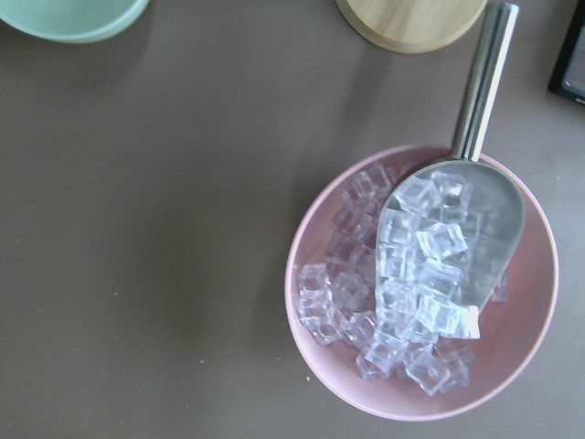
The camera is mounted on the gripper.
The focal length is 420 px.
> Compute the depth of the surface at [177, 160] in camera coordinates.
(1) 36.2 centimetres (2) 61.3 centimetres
1
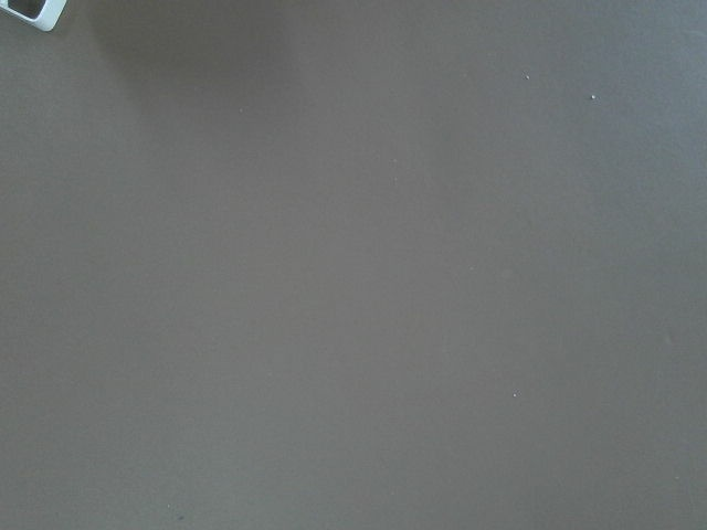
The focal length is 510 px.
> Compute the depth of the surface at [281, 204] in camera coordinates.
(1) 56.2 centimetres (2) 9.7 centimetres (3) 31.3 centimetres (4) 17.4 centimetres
3
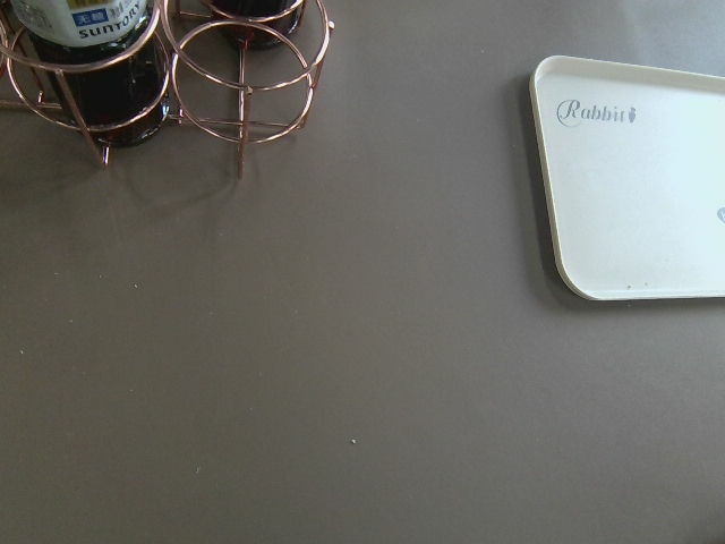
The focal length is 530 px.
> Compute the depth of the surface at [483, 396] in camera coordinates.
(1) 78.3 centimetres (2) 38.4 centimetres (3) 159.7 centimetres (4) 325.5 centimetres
2
